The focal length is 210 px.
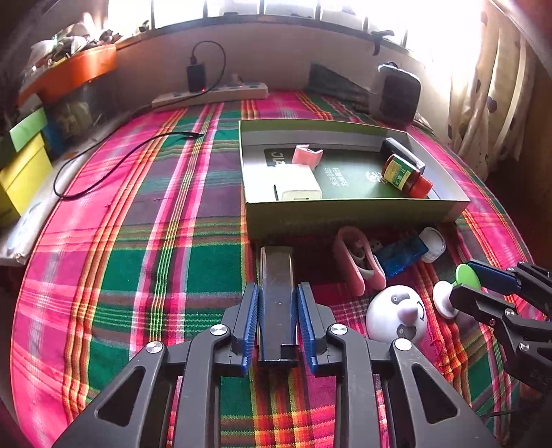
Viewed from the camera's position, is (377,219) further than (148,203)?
No

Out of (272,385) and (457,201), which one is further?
(457,201)

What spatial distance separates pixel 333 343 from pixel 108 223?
0.672 ft

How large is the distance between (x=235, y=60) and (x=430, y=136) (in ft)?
1.70

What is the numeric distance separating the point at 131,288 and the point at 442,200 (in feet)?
0.87

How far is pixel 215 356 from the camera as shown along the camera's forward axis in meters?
0.07

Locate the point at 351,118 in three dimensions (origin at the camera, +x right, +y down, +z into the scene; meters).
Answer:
(0.147, -0.227, 0.351)

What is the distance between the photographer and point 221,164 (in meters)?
0.21

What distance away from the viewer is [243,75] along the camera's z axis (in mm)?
420

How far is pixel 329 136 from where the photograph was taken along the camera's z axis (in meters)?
0.24

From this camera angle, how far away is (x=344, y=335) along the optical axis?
0.07 m

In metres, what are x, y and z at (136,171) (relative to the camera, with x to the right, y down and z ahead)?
(-0.166, -0.076, 0.207)

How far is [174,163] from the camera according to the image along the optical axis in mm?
215

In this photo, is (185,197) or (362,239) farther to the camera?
(185,197)

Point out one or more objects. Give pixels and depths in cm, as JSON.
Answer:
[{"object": "pink holder", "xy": [359, 262], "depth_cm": 13.3}, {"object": "dark flat bar", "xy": [276, 272], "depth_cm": 12.3}, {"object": "plaid cloth", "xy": [155, 258], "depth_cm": 13.9}, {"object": "white block", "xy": [298, 184], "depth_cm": 16.2}, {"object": "bottle", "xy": [407, 174], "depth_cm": 18.3}, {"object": "power strip", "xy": [210, 95], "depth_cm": 36.0}]

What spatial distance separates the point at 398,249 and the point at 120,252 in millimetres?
217

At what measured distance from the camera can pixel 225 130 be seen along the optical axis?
0.881ft

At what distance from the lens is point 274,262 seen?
0.13m
